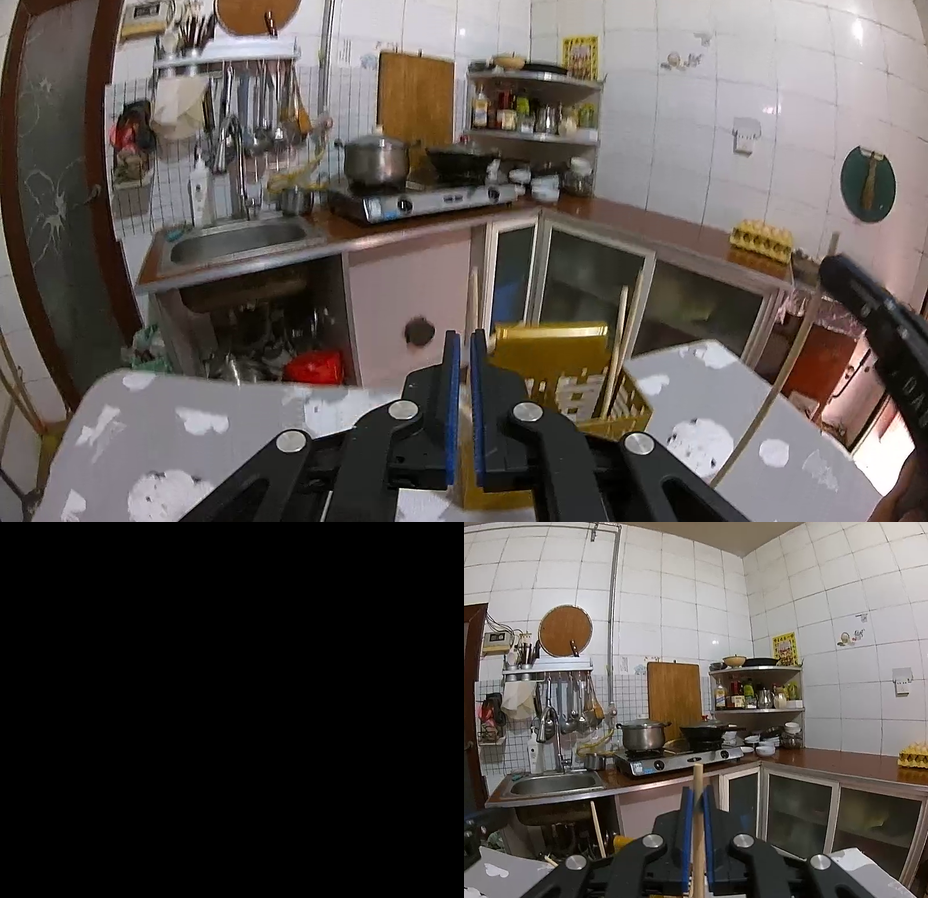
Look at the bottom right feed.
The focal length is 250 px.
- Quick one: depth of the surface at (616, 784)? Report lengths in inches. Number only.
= 42.8
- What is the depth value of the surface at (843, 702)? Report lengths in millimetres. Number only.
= 1576
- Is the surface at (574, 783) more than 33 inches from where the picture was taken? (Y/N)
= Y.
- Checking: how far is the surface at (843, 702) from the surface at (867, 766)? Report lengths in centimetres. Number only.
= 60.4
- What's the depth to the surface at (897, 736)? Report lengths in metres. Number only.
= 1.214
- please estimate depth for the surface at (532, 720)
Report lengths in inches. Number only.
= 51.8
